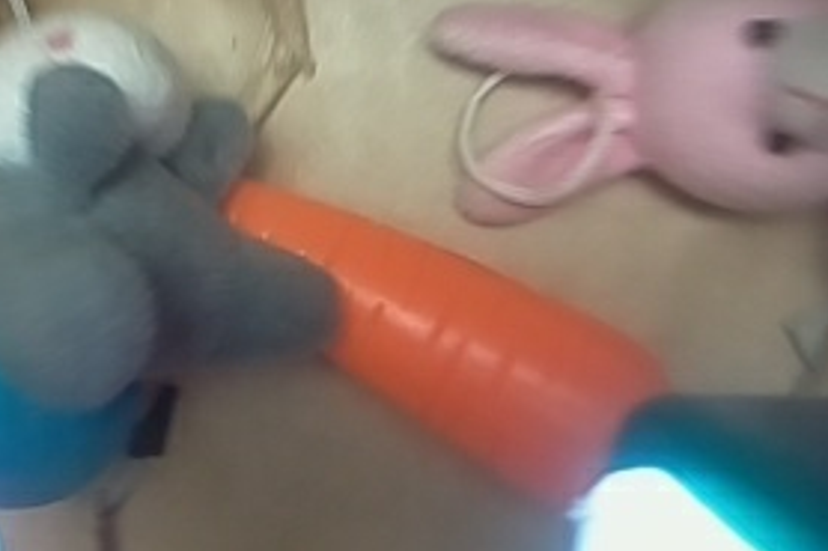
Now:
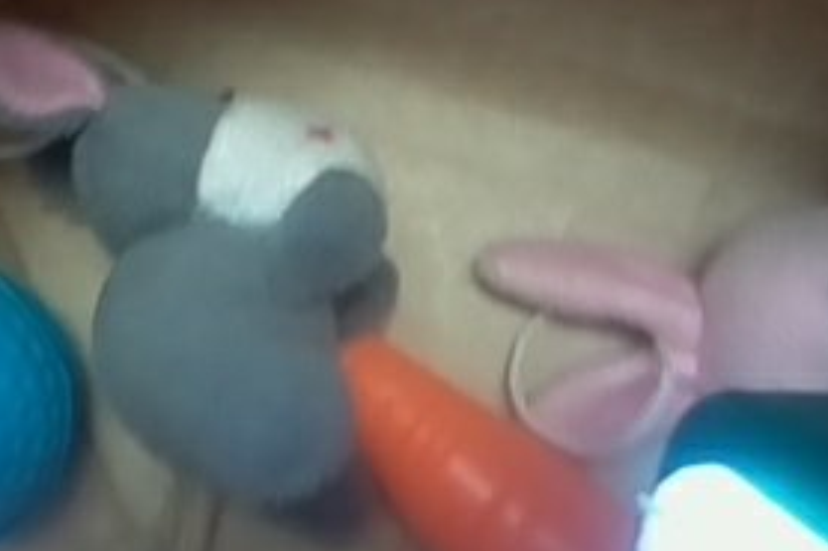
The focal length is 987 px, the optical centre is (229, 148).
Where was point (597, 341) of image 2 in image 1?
[541, 95]
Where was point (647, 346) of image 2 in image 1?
[586, 98]
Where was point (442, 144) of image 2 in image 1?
out of view
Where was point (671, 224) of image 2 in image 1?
out of view
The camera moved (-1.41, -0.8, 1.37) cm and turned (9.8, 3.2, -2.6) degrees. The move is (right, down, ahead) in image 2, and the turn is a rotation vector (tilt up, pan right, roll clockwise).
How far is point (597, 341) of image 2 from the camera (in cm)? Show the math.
In image 1: (541, 95)
Lens distortion: small
Without the rotation = (541, 95) rotated by (-9.8, -3.2, 2.6) degrees = (481, 277)
Shift in x = 481 - 597 = -116 px
Pixels from centre = 481 - 229 = 252 px
Depth = (focal length * move right - pixels from centre * move ahead) / shift = (987 * (-1.41) - 252 * 1.37) / (-116) = (-1391.67 - 345.24) / (-116) = -1736.91 / (-116) = 15.0 cm
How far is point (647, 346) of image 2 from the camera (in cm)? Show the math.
In image 1: (586, 98)
Lens distortion: small
Without the rotation = (586, 98) rotated by (-9.8, -3.2, 2.6) degrees = (525, 282)
Shift in x = 525 - 647 = -122 px
Pixels from centre = 525 - 229 = 296 px
Depth = (focal length * move right - pixels from centre * move ahead) / shift = (987 * (-1.41) - 296 * 1.37) / (-122) = (-1391.67 - 405.52) / (-122) = -1797.19 / (-122) = 14.7 cm
